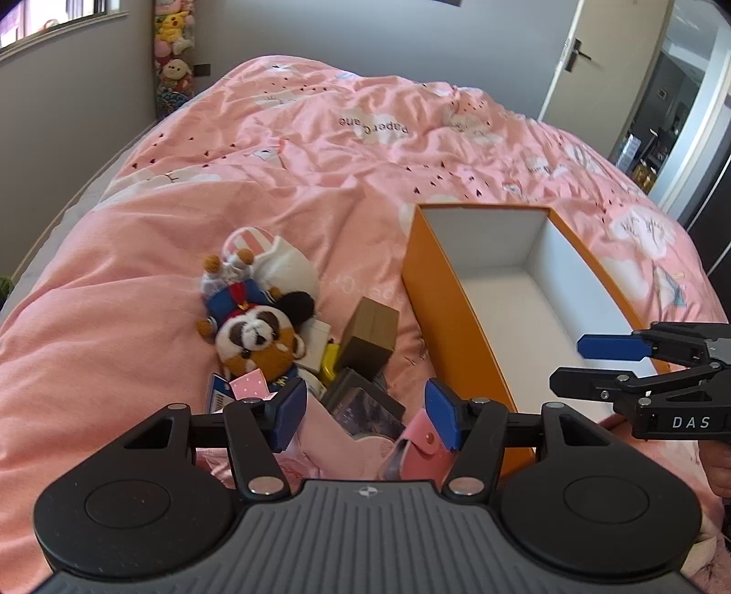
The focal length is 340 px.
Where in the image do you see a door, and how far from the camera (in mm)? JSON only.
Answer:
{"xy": [580, 60], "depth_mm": 1470}

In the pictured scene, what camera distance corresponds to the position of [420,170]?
60.5cm

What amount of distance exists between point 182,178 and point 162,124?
0.932 ft

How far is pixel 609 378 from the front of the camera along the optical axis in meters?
0.152

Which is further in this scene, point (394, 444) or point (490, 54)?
point (490, 54)

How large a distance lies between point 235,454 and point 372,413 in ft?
0.762

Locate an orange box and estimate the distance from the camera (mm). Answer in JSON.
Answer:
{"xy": [445, 315], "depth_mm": 334}

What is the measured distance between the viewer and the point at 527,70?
1.666 metres

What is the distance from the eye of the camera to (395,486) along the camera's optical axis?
0.202 ft

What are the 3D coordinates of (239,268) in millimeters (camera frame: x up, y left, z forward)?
(33, 111, 285)

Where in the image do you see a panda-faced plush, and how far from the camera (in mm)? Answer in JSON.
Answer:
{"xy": [257, 338], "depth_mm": 264}

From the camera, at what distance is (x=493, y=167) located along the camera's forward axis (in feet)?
2.429

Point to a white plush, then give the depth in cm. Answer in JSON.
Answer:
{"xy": [286, 265], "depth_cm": 32.1}

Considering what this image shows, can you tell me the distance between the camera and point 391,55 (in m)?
1.682

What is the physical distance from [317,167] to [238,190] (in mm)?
199

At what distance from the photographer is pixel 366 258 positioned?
17.88 inches

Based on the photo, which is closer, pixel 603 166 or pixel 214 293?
pixel 214 293

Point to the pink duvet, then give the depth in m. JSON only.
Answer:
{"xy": [319, 151], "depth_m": 0.610}

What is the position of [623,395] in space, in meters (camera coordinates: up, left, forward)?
(-0.047, -0.136, 0.139)

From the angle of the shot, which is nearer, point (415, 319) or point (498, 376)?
point (498, 376)

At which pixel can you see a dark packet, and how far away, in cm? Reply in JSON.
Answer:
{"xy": [365, 406], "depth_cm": 29.2}

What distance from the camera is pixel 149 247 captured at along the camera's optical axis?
28.8cm

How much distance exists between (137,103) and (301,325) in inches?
81.84
